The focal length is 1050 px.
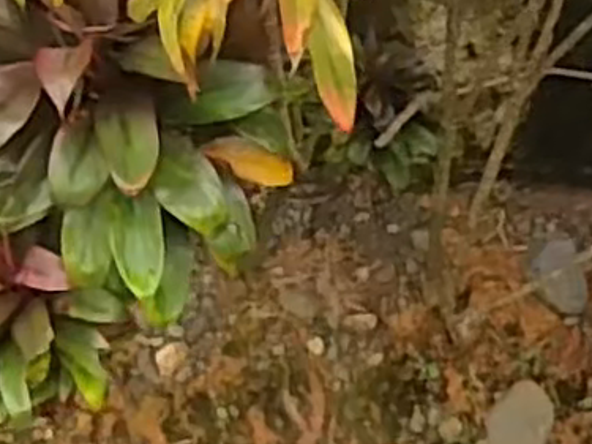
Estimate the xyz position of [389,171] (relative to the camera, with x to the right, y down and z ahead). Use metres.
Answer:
(0.106, -0.058, 1.194)

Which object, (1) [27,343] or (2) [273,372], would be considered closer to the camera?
(1) [27,343]

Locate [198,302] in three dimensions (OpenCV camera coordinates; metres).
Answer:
(-0.142, 0.116, 1.516)

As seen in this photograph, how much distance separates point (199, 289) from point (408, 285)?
0.986 feet

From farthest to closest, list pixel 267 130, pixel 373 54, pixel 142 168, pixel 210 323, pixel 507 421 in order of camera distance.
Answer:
pixel 210 323, pixel 507 421, pixel 373 54, pixel 267 130, pixel 142 168

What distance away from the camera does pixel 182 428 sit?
1.407 metres

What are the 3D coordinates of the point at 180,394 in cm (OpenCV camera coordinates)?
(-15.7, 23.4, 143.4)

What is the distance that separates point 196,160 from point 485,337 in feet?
3.061

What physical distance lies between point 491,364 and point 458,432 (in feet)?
0.324

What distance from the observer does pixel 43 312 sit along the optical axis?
1.964 ft

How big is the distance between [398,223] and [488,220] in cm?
13.1

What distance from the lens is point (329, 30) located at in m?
0.465

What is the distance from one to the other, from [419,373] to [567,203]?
372mm

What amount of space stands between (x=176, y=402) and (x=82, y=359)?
2.678 ft

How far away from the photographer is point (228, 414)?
1401 mm

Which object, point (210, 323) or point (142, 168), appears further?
point (210, 323)

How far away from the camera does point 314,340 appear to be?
4.783ft

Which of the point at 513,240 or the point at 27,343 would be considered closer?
the point at 27,343

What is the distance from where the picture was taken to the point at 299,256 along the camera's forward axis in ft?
4.994

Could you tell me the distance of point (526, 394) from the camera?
4.515 feet

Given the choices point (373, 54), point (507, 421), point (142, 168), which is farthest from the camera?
point (507, 421)

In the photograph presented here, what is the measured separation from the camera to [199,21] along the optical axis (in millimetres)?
470

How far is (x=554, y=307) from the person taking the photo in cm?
141.2
